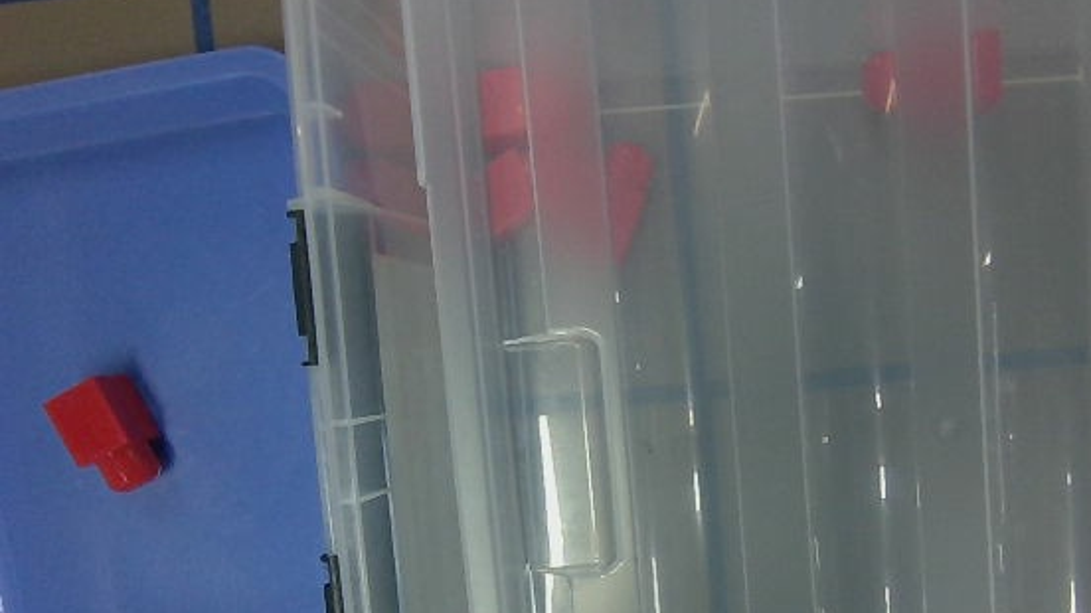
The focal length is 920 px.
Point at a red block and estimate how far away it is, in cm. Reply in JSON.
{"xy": [103, 420], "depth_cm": 46.0}
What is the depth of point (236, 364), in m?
0.484
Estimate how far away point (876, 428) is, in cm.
47.5
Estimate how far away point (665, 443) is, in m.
0.479
